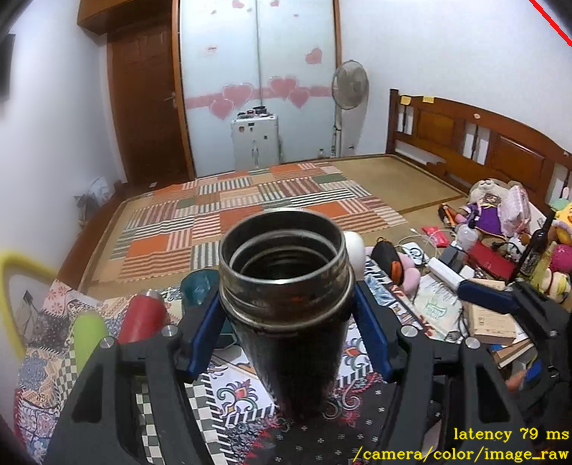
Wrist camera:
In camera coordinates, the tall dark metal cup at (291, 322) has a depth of 8 cm.
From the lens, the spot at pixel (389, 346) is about 7 cm away.
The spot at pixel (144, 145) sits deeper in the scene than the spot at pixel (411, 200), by 124 cm.
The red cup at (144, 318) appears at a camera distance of 24 cm.
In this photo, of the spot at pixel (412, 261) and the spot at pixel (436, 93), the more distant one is the spot at pixel (436, 93).
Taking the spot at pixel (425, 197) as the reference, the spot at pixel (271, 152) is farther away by 78 cm.
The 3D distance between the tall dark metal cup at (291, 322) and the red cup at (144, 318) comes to 25 cm.
